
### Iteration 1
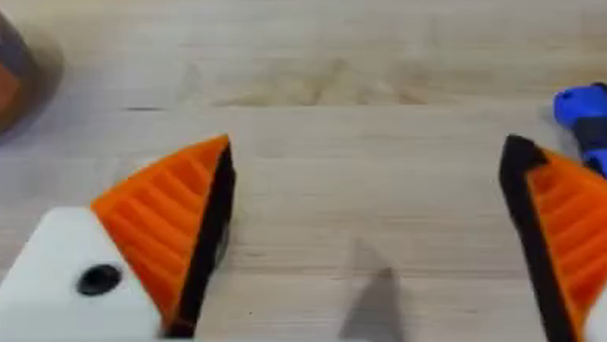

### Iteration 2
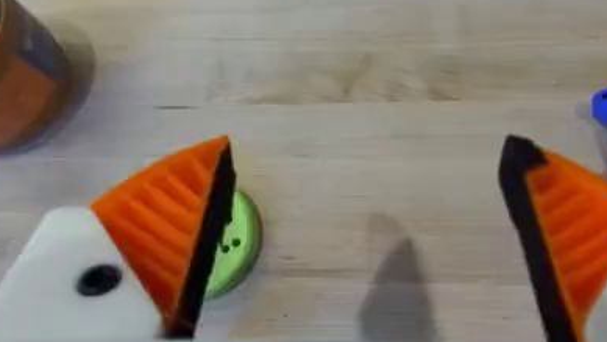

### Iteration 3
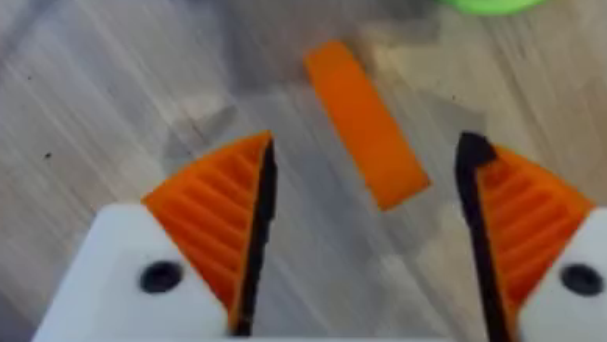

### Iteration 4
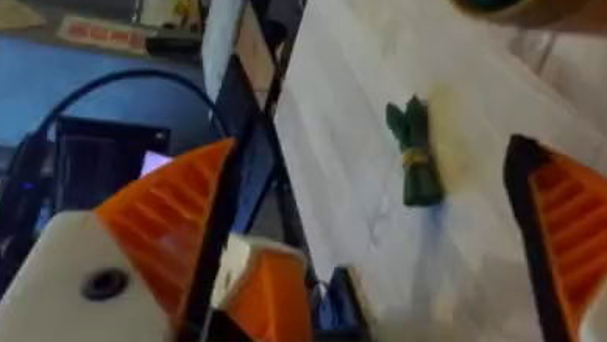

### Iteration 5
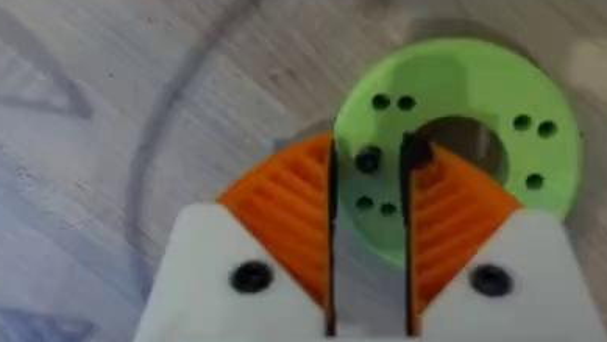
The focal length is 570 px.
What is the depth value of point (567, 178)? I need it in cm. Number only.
18.6
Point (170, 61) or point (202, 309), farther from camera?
point (170, 61)
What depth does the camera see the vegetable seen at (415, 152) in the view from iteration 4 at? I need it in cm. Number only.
46.1
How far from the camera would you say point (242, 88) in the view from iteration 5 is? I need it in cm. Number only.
21.9
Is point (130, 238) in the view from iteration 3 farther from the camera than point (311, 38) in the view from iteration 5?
No.
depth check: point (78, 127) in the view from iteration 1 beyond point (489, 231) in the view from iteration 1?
Yes.
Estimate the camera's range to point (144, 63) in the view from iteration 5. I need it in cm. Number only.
22.3
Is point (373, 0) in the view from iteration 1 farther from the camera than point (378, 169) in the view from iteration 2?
Yes.
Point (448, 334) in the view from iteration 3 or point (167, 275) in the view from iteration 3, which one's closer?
point (167, 275) in the view from iteration 3
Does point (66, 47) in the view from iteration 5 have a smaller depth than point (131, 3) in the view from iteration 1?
Yes.
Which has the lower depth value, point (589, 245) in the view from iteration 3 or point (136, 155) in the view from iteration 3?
point (589, 245) in the view from iteration 3
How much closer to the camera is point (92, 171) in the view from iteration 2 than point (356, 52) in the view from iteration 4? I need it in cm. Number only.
16.5
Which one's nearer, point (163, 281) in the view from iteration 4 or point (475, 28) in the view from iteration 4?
point (163, 281) in the view from iteration 4
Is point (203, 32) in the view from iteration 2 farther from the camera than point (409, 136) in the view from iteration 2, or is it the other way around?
point (203, 32) in the view from iteration 2
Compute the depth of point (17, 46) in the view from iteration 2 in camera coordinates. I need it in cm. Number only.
45.1
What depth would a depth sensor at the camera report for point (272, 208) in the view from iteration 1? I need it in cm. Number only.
43.4
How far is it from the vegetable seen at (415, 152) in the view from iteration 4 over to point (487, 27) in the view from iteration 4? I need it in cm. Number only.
11.5
